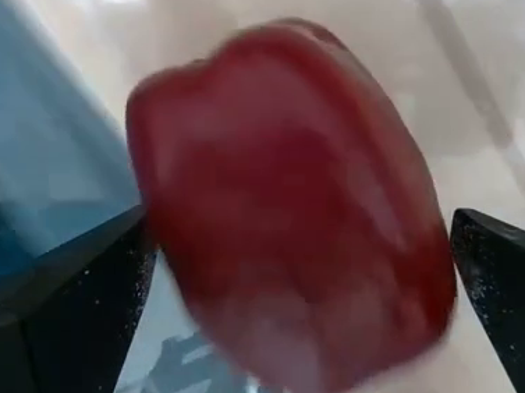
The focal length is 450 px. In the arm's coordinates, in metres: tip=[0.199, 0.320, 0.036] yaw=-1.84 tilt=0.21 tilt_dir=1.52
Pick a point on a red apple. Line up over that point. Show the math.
Red apple: at (288, 258)
Going straight down, the gripper lands at: (310, 225)
Error right in the picture ≈ -0.002 m
Error up in the picture ≈ 0.004 m
Picture right, in the arm's axes = (cos(yaw), sin(yaw)) = (cos(-1.84), sin(-1.84)) = (-0.266, -0.964)
Picture up, in the arm's axes = (-sin(yaw), cos(yaw)) = (0.964, -0.266)
Move = error right × picture right + error up × picture up = -0.002 × (-0.266, -0.964) + 0.004 × (0.964, -0.266) = (0.004, 0.001) m
New position = tip + move = (0.199, 0.320) + (0.004, 0.001) = (0.203, 0.321) m
Length of the move = √(0.004² + 0.001²) = 0.004 m
Lined up already (within 0.02 m)? 0.004 < 0.02, so yes
